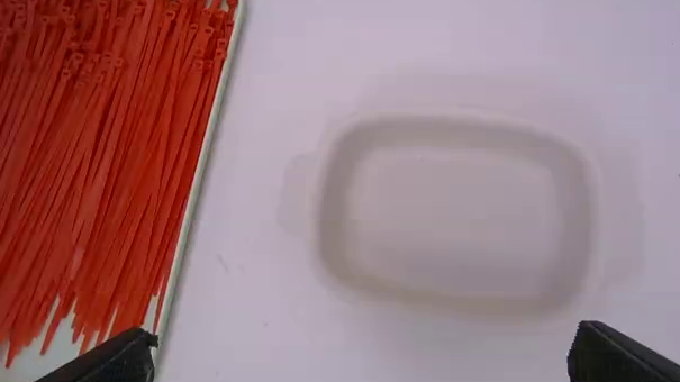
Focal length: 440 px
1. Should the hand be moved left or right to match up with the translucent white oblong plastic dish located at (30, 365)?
Pretty sure it's left.
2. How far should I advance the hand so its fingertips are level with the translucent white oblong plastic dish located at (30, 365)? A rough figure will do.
The translucent white oblong plastic dish located at (30, 365): 0.18 m.
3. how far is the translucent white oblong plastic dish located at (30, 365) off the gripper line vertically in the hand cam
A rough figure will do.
Roughly 0.21 m down.
